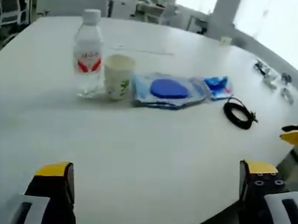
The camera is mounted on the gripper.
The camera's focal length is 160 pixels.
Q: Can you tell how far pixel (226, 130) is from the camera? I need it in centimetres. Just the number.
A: 35.4
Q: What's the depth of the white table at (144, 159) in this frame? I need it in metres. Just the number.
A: 0.248
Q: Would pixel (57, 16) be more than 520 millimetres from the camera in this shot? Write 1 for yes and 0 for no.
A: 1
